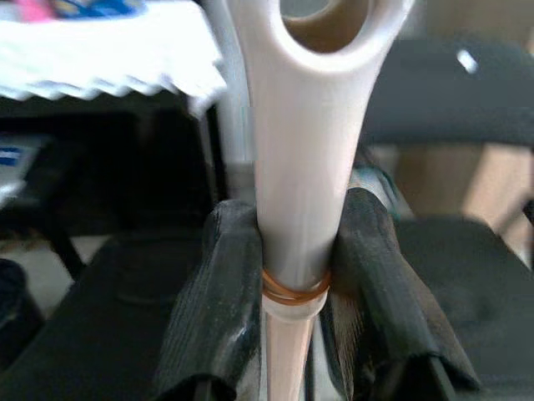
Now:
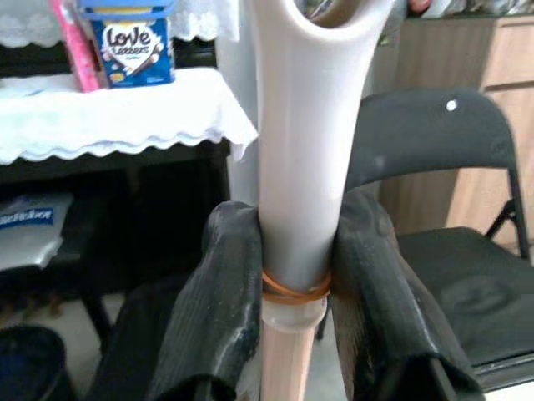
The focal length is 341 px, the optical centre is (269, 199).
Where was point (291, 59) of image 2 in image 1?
moved
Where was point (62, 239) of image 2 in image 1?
[25, 182]
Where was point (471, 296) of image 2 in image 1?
[442, 305]
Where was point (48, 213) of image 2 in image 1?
[16, 153]
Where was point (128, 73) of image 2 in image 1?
[81, 4]
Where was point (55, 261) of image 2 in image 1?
[16, 203]
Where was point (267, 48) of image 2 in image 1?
moved
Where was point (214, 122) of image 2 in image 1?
[168, 67]
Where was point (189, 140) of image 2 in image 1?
[145, 89]
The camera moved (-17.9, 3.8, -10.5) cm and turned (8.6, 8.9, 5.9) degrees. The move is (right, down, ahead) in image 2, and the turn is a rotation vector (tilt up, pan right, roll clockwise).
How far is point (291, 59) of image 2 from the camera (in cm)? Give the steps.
In image 1: it moved, so can't triangulate
Estimated depth ≈ 6.1 cm
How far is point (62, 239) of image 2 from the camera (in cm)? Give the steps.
In image 1: (25, 182)
Lens distortion: small
With the camera's turn undone = (25, 182) rotated by (-8.6, -8.9, -5.9) degrees = (-67, 267)
Parallax in x = -67 − 62 = -129 px
Pixels from centre = -67 − 269 = -336 px
Depth = (focal length × move right − pixels from centre × move ahead) ÷ parallax = (341 × (-17.9) − (-336) × (-10.5)) ÷ (-129) = (-6103.9 − 3528) ÷ (-129) = -9631.9 ÷ (-129) = 74.7 cm
